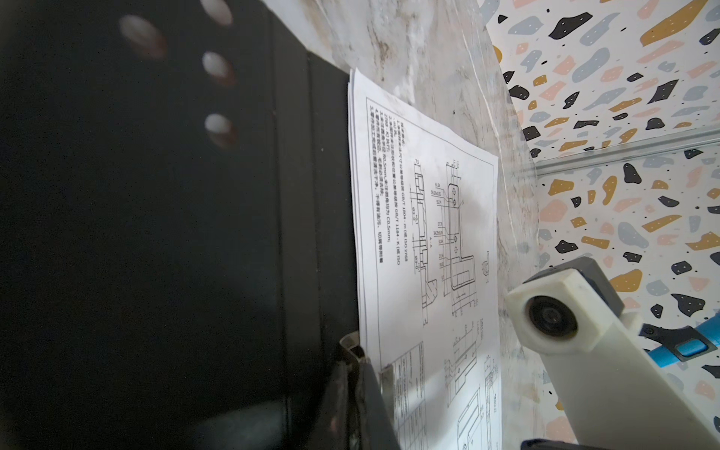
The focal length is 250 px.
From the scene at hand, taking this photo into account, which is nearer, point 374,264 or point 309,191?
point 309,191

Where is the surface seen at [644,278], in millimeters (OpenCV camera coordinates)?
(633, 86, 546)

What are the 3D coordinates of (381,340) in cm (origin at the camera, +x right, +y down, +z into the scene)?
(1.2, 4.4, 11.2)

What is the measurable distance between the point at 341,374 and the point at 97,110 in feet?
0.29

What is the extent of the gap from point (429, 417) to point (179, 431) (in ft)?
0.44

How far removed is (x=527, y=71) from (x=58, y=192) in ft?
1.79

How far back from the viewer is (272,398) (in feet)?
0.24

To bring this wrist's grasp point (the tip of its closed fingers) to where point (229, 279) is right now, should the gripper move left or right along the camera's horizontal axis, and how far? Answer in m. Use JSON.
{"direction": "left", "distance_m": 0.032}

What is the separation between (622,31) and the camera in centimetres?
34.0

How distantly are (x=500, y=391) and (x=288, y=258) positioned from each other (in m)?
0.30

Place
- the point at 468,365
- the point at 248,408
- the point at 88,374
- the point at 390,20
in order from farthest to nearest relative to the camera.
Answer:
1. the point at 468,365
2. the point at 390,20
3. the point at 248,408
4. the point at 88,374

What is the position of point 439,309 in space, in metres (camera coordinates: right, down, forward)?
(0.053, 0.044, 0.158)

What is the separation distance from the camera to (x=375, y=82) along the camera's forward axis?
126mm

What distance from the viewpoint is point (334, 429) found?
0.06 m

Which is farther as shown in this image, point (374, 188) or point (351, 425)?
point (374, 188)

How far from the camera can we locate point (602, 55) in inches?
14.73

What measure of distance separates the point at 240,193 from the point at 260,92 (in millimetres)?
31

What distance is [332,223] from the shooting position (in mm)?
95

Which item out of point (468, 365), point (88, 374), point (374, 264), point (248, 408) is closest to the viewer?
point (88, 374)

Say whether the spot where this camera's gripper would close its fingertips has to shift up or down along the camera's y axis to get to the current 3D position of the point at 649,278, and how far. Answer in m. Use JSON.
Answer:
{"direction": "down", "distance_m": 0.036}

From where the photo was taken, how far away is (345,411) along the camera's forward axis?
7.1cm

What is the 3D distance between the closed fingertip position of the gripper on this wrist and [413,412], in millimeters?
62

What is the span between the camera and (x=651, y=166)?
0.56 meters

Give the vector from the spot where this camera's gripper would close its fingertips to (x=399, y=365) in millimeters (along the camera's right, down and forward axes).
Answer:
(23, 9, 29)

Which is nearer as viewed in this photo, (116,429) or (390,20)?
(116,429)

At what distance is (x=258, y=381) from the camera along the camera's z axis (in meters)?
0.07

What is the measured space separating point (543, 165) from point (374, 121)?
73.8 centimetres
